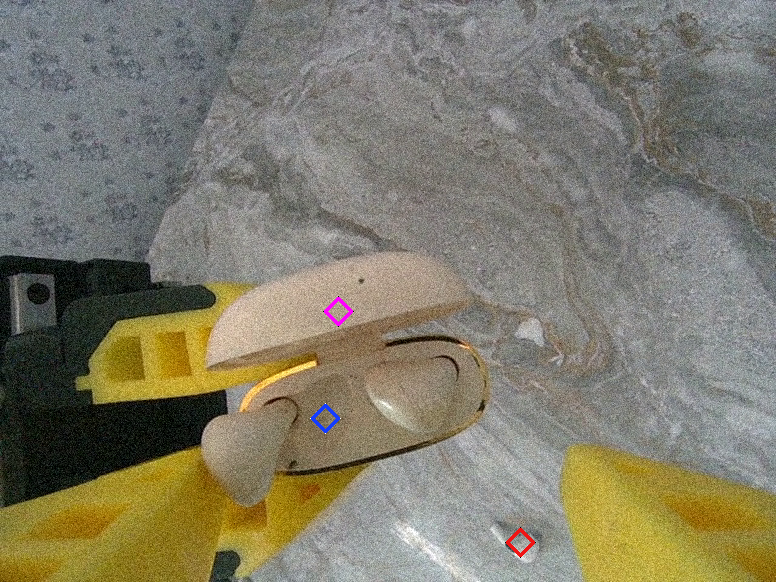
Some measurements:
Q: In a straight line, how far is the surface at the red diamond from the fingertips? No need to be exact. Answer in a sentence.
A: The separation between the fingertips and the surface at the red diamond measures 26 cm.
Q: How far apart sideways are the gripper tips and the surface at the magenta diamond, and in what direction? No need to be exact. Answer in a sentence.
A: I need to move sideways to line up with the surface at the magenta diamond, and the move is 1 cm to the left.
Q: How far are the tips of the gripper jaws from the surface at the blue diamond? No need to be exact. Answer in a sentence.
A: The gap between the jaw tips and the surface at the blue diamond is about 2 cm.
